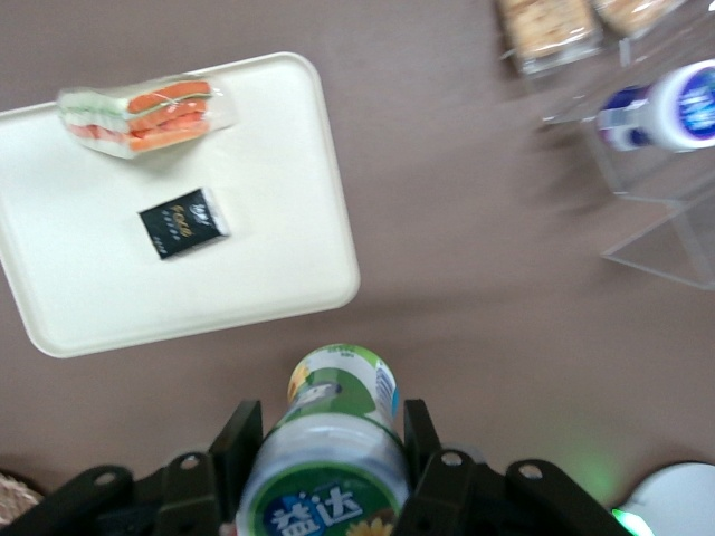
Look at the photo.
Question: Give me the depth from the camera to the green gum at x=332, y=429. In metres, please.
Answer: 0.13m

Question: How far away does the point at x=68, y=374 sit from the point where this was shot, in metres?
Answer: 0.50m

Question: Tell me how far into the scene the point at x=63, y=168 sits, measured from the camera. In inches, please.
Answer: 18in

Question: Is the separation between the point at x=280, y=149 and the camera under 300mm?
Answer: Nope

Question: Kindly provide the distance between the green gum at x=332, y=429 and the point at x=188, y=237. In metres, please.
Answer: 0.36m

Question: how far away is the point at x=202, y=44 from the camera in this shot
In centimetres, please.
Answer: 43cm

